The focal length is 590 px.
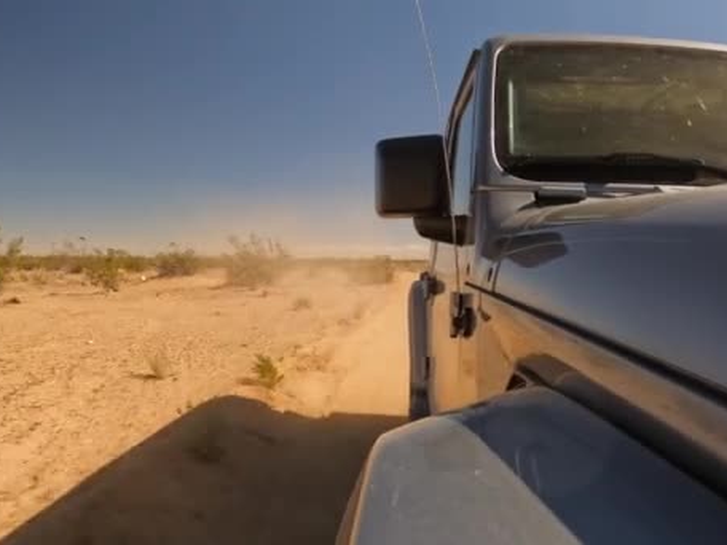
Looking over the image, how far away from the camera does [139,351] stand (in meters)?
6.67

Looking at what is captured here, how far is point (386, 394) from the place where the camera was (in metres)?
5.99

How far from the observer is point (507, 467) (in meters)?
0.76

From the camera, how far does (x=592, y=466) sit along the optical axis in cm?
71

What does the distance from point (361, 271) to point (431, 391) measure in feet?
81.7

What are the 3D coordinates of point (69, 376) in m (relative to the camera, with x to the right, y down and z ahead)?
(-2.59, 0.92, 5.32)

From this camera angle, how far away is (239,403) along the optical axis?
16.1 feet

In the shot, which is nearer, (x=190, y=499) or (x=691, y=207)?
(x=691, y=207)

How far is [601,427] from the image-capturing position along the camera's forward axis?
2.61 feet

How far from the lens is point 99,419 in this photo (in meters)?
4.33

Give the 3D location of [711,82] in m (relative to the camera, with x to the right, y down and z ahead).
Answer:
(1.19, -0.65, 1.98)

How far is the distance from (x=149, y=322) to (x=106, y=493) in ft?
20.5

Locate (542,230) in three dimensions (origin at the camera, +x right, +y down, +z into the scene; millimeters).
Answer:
(394, -93, 1284)

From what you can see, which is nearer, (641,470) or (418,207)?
(641,470)

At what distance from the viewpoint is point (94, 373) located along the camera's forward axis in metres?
5.51

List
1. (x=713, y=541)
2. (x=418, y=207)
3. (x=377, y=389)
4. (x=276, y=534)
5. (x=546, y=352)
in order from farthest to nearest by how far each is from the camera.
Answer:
(x=377, y=389), (x=276, y=534), (x=418, y=207), (x=546, y=352), (x=713, y=541)

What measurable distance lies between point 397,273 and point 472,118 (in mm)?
28657

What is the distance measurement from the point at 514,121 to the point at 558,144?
0.54 feet

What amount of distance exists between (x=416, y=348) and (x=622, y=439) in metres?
2.55

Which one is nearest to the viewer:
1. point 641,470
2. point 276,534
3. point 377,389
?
point 641,470

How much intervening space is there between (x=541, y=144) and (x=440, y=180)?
0.35m

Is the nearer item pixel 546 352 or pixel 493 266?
pixel 546 352

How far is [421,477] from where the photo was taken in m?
0.77
